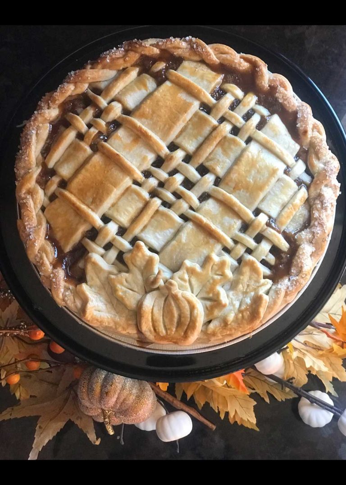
direct distance the glittery gold pumpkin at (115, 398)–the golden brown crust at (211, 57) (m):
0.293
nearer of the cinnamon stick and the pie dish:
pie dish
far object the golden brown crust at (211, 57) vs pixel (339, 399):
pixel (339, 399)
camera-nearest of pixel (59, 220) and the white mini pumpkin at (315, 410):
pixel (59, 220)
the glittery gold pumpkin at (115, 398) distance to camera (m):
0.516
sensor-to-pixel (241, 292) distance (m):
0.457
depth of pixel (19, 256) (m):
0.488
